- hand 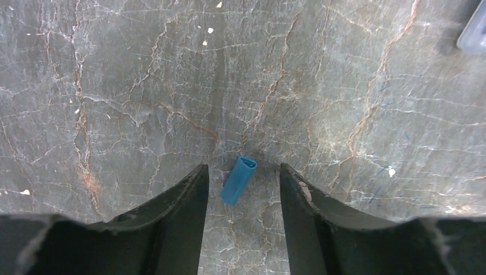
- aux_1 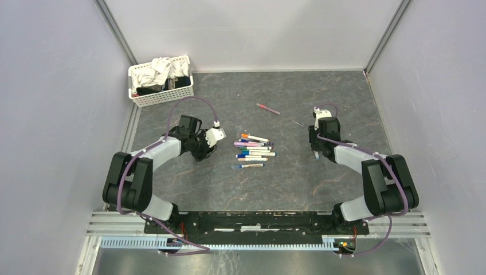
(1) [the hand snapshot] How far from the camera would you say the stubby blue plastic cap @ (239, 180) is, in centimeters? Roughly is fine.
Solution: 15
